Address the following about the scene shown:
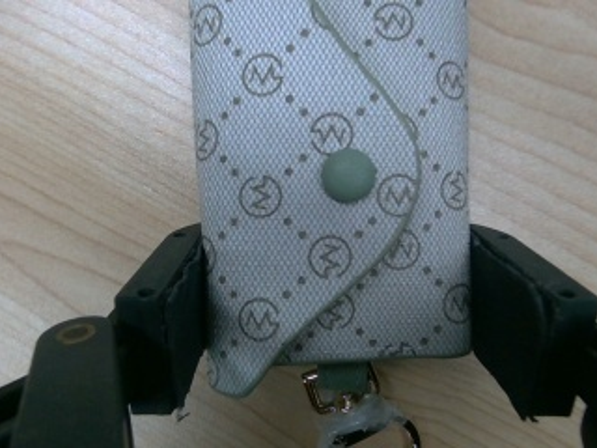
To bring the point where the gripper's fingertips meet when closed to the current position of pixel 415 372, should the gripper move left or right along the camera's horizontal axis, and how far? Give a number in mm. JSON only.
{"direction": "right", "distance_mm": 22}

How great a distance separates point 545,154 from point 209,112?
0.293ft

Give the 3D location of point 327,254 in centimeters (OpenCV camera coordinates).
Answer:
(0.6, 0.6, 7.7)

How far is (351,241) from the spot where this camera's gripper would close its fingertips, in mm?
36

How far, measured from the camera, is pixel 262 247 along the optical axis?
0.255ft

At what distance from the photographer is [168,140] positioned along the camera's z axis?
10.8cm

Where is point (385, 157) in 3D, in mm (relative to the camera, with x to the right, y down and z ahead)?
(16, -12, 76)

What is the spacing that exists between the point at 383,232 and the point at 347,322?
0.75 inches

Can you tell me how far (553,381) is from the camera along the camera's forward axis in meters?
0.07

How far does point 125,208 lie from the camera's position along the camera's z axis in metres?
0.11

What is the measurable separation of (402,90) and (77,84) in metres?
0.09

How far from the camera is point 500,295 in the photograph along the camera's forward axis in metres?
0.07

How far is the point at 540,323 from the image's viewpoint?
6.5 centimetres

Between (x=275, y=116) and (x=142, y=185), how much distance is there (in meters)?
0.05

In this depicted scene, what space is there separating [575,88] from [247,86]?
9.0 cm

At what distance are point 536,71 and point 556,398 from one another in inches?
3.27

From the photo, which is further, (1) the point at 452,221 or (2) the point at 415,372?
(2) the point at 415,372

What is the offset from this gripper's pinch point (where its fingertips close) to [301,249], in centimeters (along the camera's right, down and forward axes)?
(-0.9, -0.2, -3.5)

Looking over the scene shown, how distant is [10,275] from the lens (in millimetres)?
109

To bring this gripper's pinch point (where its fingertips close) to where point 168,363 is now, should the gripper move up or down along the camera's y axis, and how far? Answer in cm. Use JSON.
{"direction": "down", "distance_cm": 1.7}

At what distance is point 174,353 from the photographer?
0.07 meters

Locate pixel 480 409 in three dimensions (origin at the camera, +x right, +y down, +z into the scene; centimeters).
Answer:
(5.0, 5.1, 11.1)

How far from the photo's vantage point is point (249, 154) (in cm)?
7.7

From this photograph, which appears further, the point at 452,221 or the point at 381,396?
the point at 381,396

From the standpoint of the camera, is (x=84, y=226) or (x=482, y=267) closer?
(x=482, y=267)
